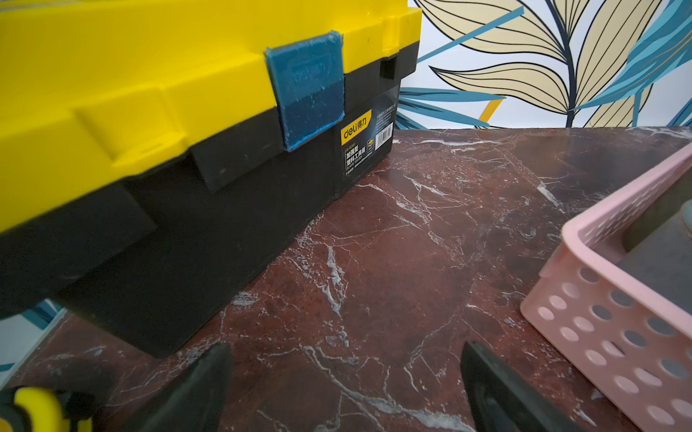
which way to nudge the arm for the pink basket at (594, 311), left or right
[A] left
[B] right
[B] right

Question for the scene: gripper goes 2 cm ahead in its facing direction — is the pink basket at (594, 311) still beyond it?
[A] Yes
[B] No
[A] Yes

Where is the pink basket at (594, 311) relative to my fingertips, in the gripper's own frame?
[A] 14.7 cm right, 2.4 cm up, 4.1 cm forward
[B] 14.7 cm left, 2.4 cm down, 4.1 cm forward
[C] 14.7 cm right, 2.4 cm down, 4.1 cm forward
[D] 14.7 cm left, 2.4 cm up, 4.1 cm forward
[C] 14.7 cm right, 2.4 cm down, 4.1 cm forward

